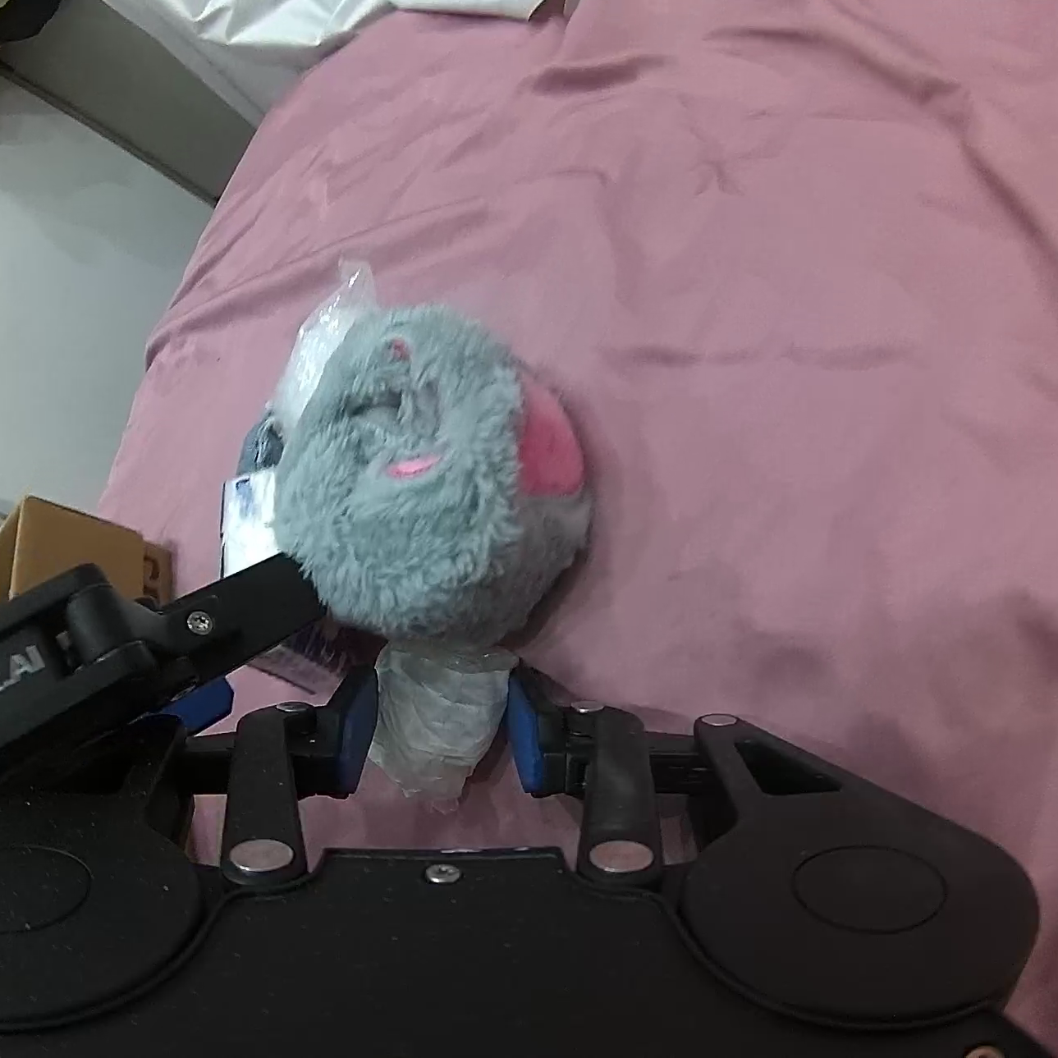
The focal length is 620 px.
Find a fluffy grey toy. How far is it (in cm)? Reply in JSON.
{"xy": [432, 504], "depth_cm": 12.2}
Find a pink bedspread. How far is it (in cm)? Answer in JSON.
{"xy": [779, 233], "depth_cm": 14.0}
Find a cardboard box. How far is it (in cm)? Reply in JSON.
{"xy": [45, 537], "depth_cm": 25.6}
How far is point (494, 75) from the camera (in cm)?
26.7
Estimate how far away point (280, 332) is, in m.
0.31
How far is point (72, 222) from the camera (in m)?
1.12
